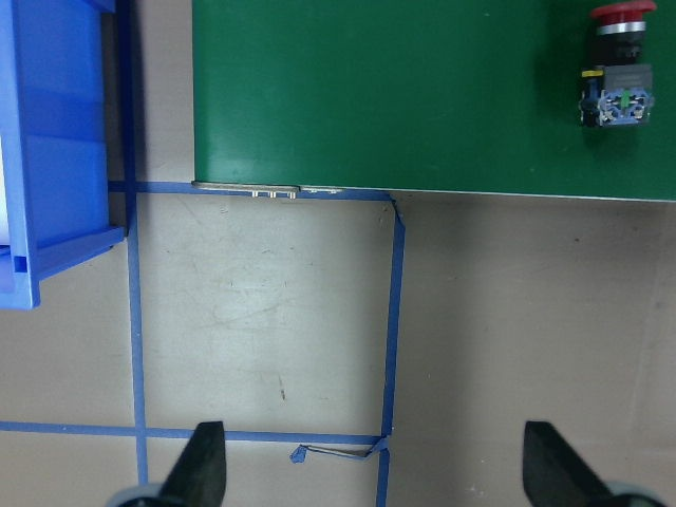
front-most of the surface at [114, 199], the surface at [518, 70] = surface at [518, 70]
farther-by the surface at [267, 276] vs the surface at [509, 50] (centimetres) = 10.3
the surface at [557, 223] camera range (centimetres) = 43.8
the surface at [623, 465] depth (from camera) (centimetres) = 48.6
